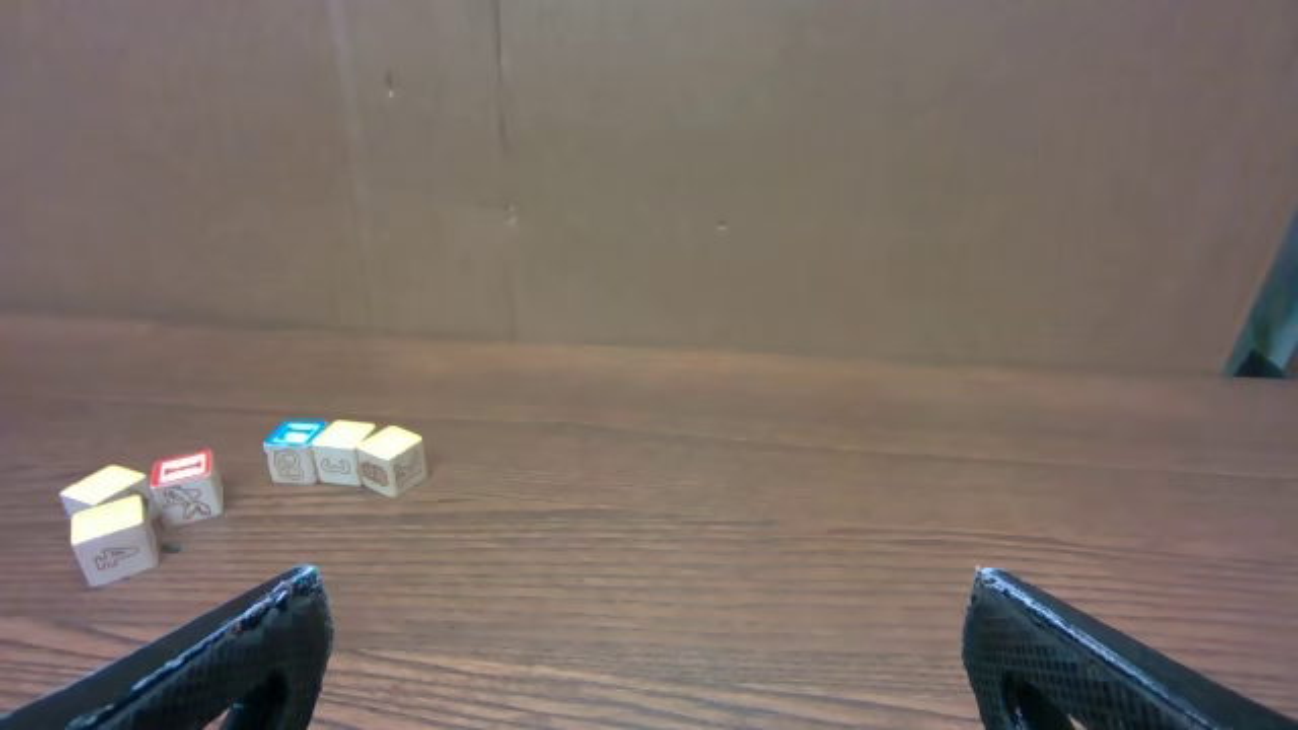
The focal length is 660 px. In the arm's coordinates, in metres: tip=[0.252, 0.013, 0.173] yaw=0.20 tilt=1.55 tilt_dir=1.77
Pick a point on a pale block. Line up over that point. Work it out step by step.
Pale block: at (187, 489)
Spot straight below the gripper: below the picture
Offset right in the picture ≈ -0.265 m
Offset up in the picture ≈ 0.239 m
Picture right, in the arm's axes = (cos(yaw), sin(yaw)) = (cos(0.20), sin(0.20)) = (0.980, 0.199)
Picture up, in the arm's axes = (-sin(yaw), cos(yaw)) = (-0.199, 0.980)
Move = offset right * picture right + offset up * picture up = -0.265 * (0.980, 0.199) + 0.239 * (-0.199, 0.980) = (-0.307, 0.181) m
Target = tip + move = (0.252, 0.013) + (-0.307, 0.181) = (-0.055, 0.194) m
Distance to move = sqrt((-0.307)^2 + 0.181^2) = 0.356 m
Already lined up (within 0.02 m)? 0.356 >= 0.02, so no
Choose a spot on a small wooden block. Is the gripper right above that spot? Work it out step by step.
Small wooden block: at (114, 544)
Spot straight below the gripper: below the picture
Offset right in the picture ≈ -0.273 m
Offset up in the picture ≈ 0.192 m
Picture right, in the arm's axes = (cos(yaw), sin(yaw)) = (cos(0.20), sin(0.20)) = (0.980, 0.199)
Picture up, in the arm's axes = (-sin(yaw), cos(yaw)) = (-0.199, 0.980)
Move = offset right * picture right + offset up * picture up = -0.273 * (0.980, 0.199) + 0.192 * (-0.199, 0.980) = (-0.306, 0.134) m
Target = tip + move = (0.252, 0.013) + (-0.306, 0.134) = (-0.054, 0.147) m
Distance to move = sqrt((-0.306)^2 + 0.134^2) = 0.334 m
Lined up (within 0.02 m)? 0.334 >= 0.02, so no
